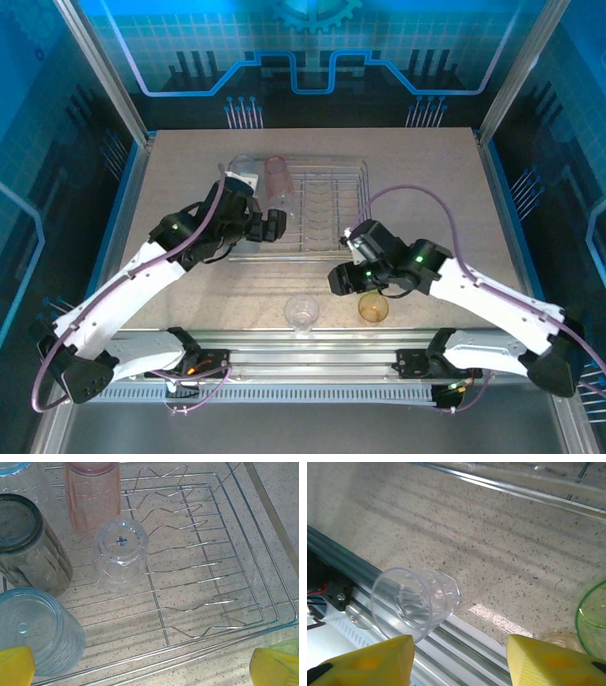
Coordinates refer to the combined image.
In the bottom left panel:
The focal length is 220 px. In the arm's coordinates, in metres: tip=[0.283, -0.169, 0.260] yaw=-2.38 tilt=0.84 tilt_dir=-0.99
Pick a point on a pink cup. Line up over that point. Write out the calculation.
Pink cup: at (91, 487)
Going straight down, the gripper lands at: (108, 659)
Gap right in the image: about -0.038 m
Gap up in the image: about 0.181 m
Image right, in the arm's axes = (cos(yaw), sin(yaw)) = (cos(-2.38), sin(-2.38)) = (-0.724, -0.690)
Image up, in the arm's axes = (-sin(yaw), cos(yaw)) = (0.690, -0.724)
Move = gap right * image right + gap up * image up = -0.038 * (-0.724, -0.690) + 0.181 * (0.690, -0.724) = (0.152, -0.105) m
New position = tip + move = (0.283, -0.169) + (0.152, -0.105) = (0.435, -0.274) m
Length of the move = sqrt(0.152^2 + (-0.105)^2) = 0.185 m
Lined up already (within 0.02 m)? 0.185 >= 0.02, so no
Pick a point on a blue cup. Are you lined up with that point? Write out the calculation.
Blue cup: at (28, 630)
Going straight down, the gripper lands at: (108, 659)
Gap right in the image: about -0.072 m
Gap up in the image: about 0.020 m
Image right, in the arm's axes = (cos(yaw), sin(yaw)) = (cos(-2.38), sin(-2.38)) = (-0.724, -0.690)
Image up, in the arm's axes = (-sin(yaw), cos(yaw)) = (0.690, -0.724)
Move = gap right * image right + gap up * image up = -0.072 * (-0.724, -0.690) + 0.020 * (0.690, -0.724) = (0.066, 0.035) m
New position = tip + move = (0.283, -0.169) + (0.066, 0.035) = (0.349, -0.134) m
Length of the move = sqrt(0.066^2 + 0.035^2) = 0.075 m
Lined up (within 0.02 m)? 0.075 >= 0.02, so no
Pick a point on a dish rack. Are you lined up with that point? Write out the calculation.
Dish rack: at (272, 585)
Going straight down, the gripper lands at: (108, 659)
Gap right in the image: about 0.302 m
Gap up in the image: about 0.132 m
Image right, in the arm's axes = (cos(yaw), sin(yaw)) = (cos(-2.38), sin(-2.38)) = (-0.724, -0.690)
Image up, in the arm's axes = (-sin(yaw), cos(yaw)) = (0.690, -0.724)
Move = gap right * image right + gap up * image up = 0.302 * (-0.724, -0.690) + 0.132 * (0.690, -0.724) = (-0.128, -0.304) m
New position = tip + move = (0.283, -0.169) + (-0.128, -0.304) = (0.155, -0.473) m
Length of the move = sqrt((-0.128)^2 + (-0.304)^2) = 0.330 m
Lined up (within 0.02 m)? 0.330 >= 0.02, so no
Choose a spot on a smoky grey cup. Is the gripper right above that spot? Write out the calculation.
Smoky grey cup: at (15, 540)
Going straight down, the gripper lands at: (108, 659)
Gap right in the image: about -0.096 m
Gap up in the image: about 0.097 m
Image right, in the arm's axes = (cos(yaw), sin(yaw)) = (cos(-2.38), sin(-2.38)) = (-0.724, -0.690)
Image up, in the arm's axes = (-sin(yaw), cos(yaw)) = (0.690, -0.724)
Move = gap right * image right + gap up * image up = -0.096 * (-0.724, -0.690) + 0.097 * (0.690, -0.724) = (0.136, -0.004) m
New position = tip + move = (0.283, -0.169) + (0.136, -0.004) = (0.419, -0.173) m
Length of the move = sqrt(0.136^2 + (-0.004)^2) = 0.136 m
Lined up (within 0.02 m)? 0.136 >= 0.02, so no
